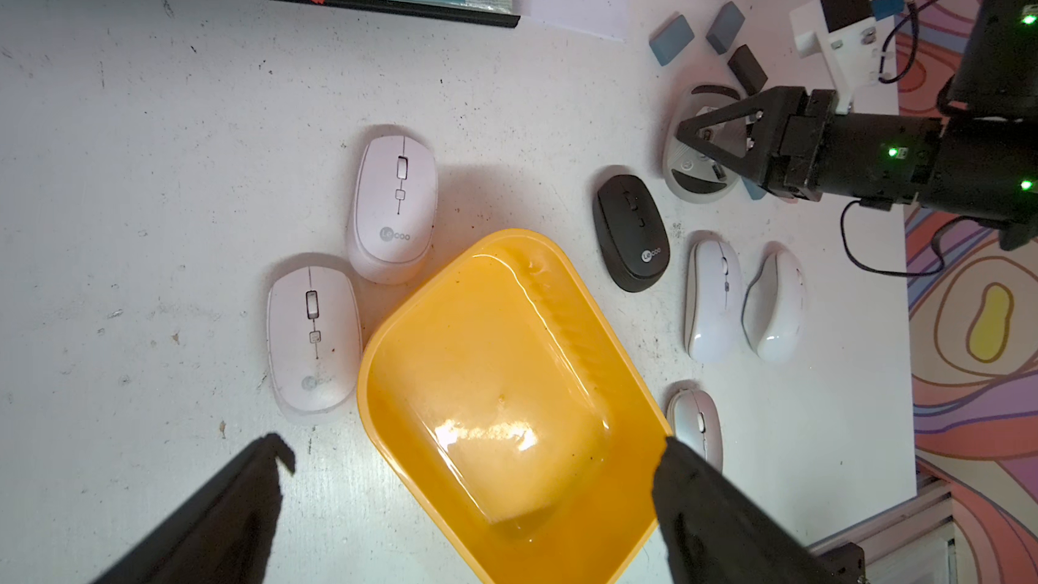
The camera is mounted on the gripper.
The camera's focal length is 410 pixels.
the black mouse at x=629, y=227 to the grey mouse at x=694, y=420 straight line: 7.4 in
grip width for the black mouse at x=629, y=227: 2.3 in
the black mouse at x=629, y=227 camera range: 13.9 in
